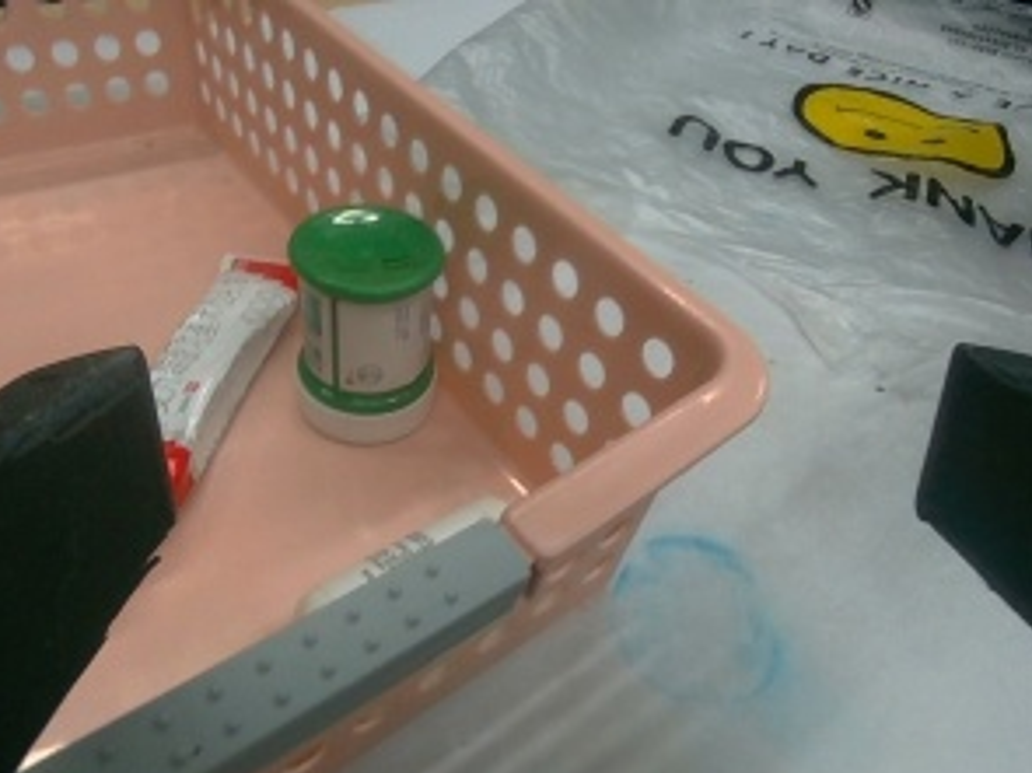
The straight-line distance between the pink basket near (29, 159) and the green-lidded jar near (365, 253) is 7.3 in.
